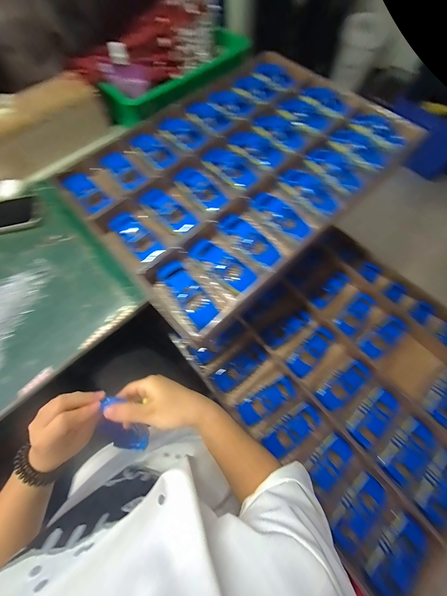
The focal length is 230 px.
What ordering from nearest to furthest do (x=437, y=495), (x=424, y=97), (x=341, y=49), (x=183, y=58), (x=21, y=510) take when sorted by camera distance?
(x=21, y=510), (x=437, y=495), (x=183, y=58), (x=424, y=97), (x=341, y=49)

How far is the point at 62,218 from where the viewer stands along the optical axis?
0.47 meters

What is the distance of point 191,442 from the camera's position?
368 millimetres

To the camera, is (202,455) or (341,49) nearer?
(202,455)

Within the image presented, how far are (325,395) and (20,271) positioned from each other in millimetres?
654

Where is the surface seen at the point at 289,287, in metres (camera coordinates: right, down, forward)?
(0.166, -0.026, 0.573)

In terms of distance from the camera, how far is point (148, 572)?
0.524ft

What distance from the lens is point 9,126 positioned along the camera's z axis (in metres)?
0.45

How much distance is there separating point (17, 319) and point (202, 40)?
727 mm

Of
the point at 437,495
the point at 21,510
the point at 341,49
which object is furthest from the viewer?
the point at 341,49

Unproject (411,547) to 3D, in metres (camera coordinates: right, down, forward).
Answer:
(0.316, 0.421, 0.383)

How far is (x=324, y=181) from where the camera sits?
18.43 inches

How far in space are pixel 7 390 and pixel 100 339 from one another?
151 mm

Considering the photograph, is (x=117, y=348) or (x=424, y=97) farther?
(x=424, y=97)

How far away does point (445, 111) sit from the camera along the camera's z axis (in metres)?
1.26

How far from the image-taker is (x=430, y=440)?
1.460ft

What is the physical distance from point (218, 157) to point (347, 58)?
83.38 inches

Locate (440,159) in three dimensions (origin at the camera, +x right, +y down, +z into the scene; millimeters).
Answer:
(1351, -863, 1417)

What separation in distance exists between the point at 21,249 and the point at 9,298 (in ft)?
0.35

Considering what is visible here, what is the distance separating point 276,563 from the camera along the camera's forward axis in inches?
6.33

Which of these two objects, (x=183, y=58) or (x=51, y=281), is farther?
(x=183, y=58)

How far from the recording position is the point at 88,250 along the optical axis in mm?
449

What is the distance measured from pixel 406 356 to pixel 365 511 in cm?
32.9
